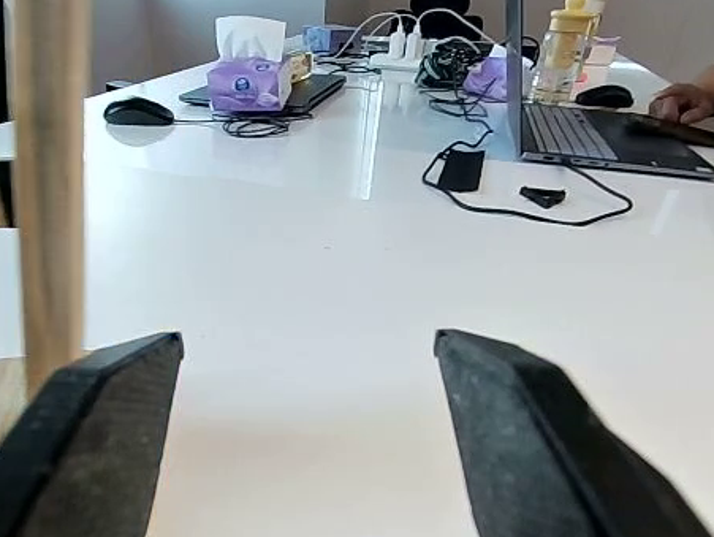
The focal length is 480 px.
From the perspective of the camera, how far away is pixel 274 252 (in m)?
0.404

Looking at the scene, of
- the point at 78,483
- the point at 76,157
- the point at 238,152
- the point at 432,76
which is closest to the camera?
the point at 78,483

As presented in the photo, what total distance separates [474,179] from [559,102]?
1.519 feet

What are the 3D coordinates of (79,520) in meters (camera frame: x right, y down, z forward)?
(-0.035, 0.032, 0.056)

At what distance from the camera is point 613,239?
1.494 ft

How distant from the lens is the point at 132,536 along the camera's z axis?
2.73 inches

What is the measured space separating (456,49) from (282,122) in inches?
16.71

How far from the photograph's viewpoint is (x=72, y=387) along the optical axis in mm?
64

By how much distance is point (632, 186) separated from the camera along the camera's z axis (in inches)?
22.65

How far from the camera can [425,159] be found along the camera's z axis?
621mm

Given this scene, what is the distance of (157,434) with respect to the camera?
84 millimetres

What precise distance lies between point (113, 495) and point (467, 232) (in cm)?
41.9

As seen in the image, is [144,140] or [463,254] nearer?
[463,254]

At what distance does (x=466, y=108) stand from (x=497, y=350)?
0.862 m

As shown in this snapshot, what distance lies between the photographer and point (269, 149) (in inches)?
25.44

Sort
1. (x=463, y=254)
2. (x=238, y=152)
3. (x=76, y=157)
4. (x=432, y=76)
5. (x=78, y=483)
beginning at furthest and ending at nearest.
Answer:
(x=432, y=76) → (x=238, y=152) → (x=463, y=254) → (x=76, y=157) → (x=78, y=483)

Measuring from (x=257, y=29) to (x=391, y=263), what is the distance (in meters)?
0.516

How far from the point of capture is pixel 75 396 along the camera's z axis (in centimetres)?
6.2

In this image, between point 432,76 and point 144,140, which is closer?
point 144,140

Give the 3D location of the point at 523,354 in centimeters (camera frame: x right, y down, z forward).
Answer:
(2.7, 1.4, 7.9)

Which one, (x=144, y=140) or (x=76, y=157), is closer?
(x=76, y=157)

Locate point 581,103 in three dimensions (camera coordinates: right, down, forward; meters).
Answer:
(0.392, -0.285, 0.904)
